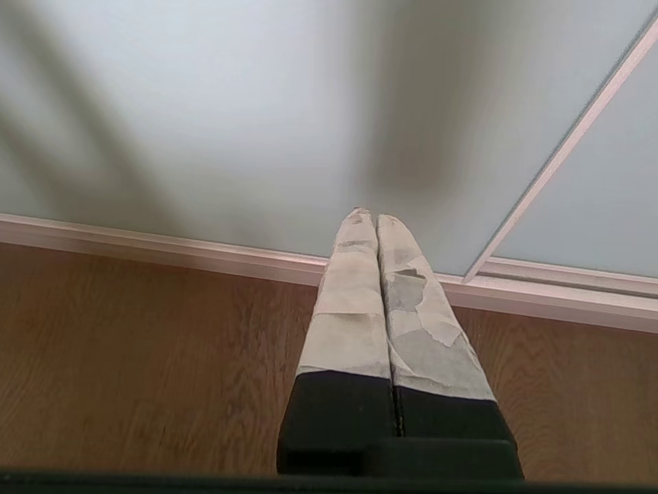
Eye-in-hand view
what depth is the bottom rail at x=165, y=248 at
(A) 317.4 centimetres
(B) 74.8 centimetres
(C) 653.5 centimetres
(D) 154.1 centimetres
B
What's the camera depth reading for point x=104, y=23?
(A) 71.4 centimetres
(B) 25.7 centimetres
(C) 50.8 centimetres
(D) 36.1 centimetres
D
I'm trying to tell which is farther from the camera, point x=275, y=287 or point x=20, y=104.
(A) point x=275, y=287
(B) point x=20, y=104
A
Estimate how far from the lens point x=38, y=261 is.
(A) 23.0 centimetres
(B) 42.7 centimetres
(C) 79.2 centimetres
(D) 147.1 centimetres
C
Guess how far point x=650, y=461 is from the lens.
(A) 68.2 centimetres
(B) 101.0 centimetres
A
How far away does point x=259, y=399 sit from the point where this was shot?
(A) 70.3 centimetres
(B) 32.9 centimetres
A
